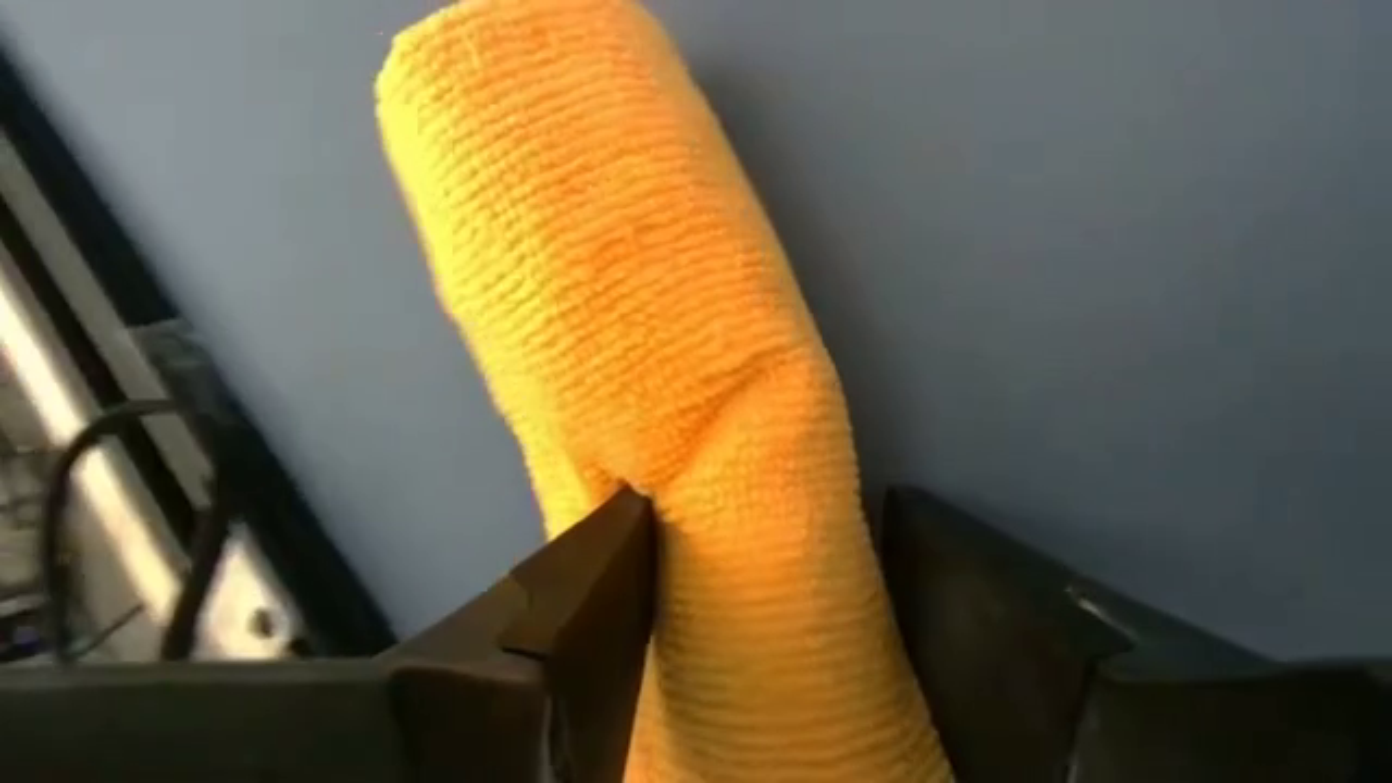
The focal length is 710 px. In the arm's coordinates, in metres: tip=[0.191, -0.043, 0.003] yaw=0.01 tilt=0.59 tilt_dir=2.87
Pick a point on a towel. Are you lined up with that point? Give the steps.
Towel: at (651, 414)
Going straight down, the gripper lands at: (767, 519)
Error right in the image ≈ -0.006 m
Error up in the image ≈ 0.020 m
Image right, in the arm's axes = (cos(yaw), sin(yaw)) = (cos(0.01), sin(0.01)) = (1.000, 0.010)
Image up, in the arm's axes = (-sin(yaw), cos(yaw)) = (-0.010, 1.000)
Move = error right · image right + error up · image up = -0.006 · (1.000, 0.010) + 0.020 · (-0.010, 1.000) = (-0.006, 0.020) m
New position = tip + move = (0.191, -0.043) + (-0.006, 0.020) = (0.185, -0.023) m
Distance to move = √((-0.006)² + 0.020²) = 0.021 m
Lined up (within 0.02 m)? 0.021 ≥ 0.02, so no
